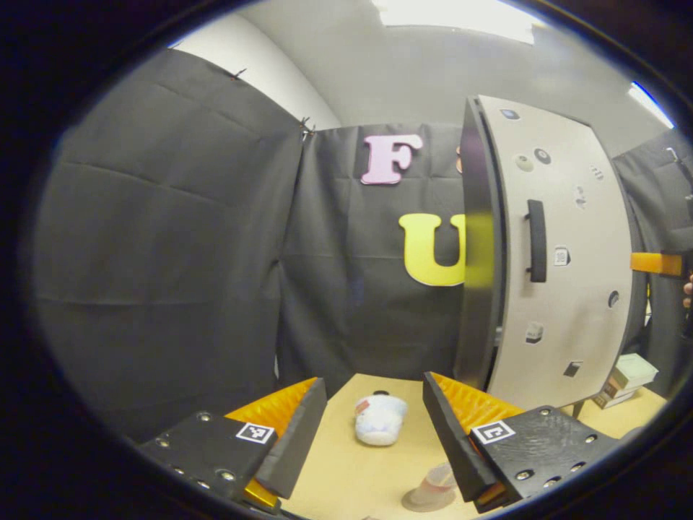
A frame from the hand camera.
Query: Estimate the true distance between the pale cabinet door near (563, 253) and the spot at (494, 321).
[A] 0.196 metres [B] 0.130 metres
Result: A
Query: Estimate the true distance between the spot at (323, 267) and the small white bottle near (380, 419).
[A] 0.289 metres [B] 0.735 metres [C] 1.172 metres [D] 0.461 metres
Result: B
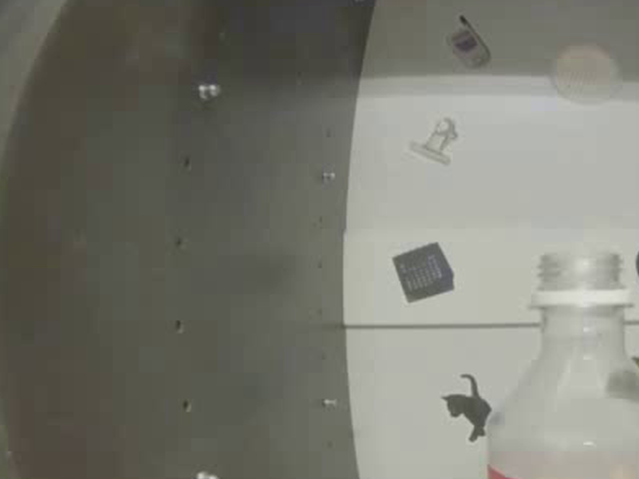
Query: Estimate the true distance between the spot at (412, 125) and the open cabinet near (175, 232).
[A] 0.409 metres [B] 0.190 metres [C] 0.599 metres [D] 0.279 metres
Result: D
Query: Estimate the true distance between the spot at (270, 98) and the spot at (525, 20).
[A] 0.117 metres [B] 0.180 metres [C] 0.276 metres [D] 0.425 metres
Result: C
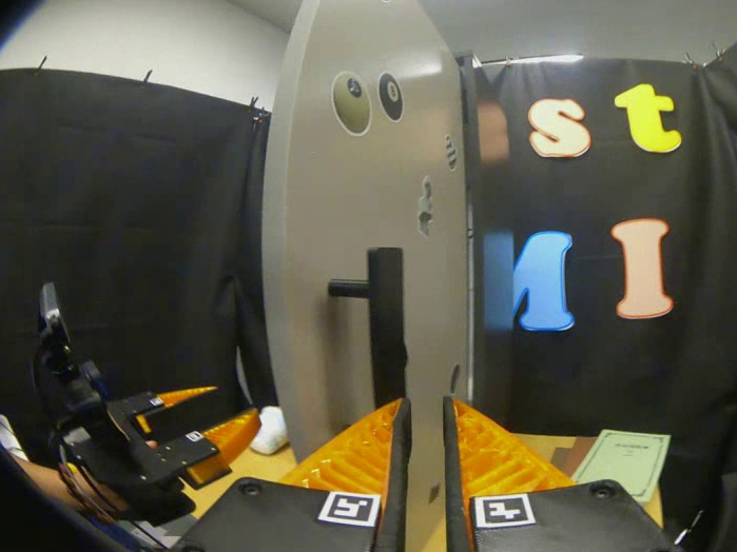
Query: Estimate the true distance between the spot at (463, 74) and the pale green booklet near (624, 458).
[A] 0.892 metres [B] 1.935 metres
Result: A
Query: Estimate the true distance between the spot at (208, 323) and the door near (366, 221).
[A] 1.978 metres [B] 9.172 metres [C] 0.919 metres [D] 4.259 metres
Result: C
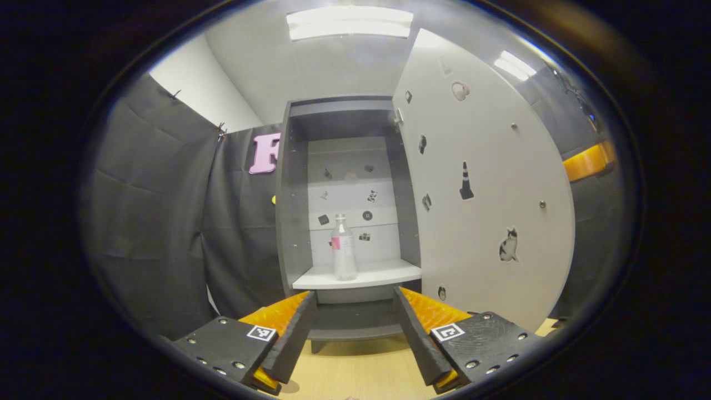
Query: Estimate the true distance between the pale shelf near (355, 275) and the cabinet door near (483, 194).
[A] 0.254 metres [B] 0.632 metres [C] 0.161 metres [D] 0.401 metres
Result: D
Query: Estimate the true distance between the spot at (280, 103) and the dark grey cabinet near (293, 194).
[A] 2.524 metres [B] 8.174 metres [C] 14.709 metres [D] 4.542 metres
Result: A
